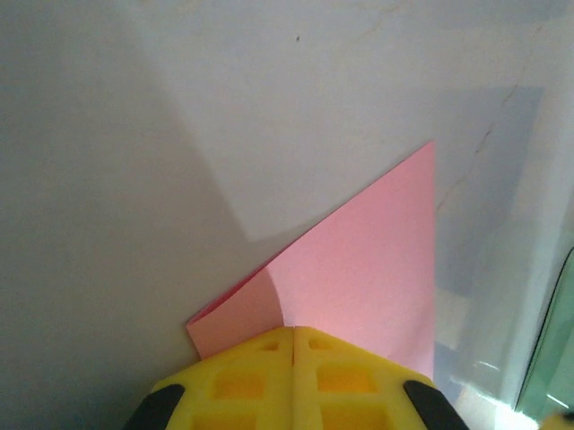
Q: Give me the depth of the spot at pixel x=530, y=89. (in m)
A: 0.173 meters
Q: How far do you reckon the spot at pixel x=530, y=89 is from the spot at pixel x=501, y=145 in m?
A: 0.036 meters
Q: What's the camera depth reading for the spot at pixel x=82, y=374 in m?
A: 0.058 meters
Q: Am I right that the spot at pixel x=11, y=100 is closer to the camera than the spot at pixel x=539, y=327, or not? True or false?
A: true
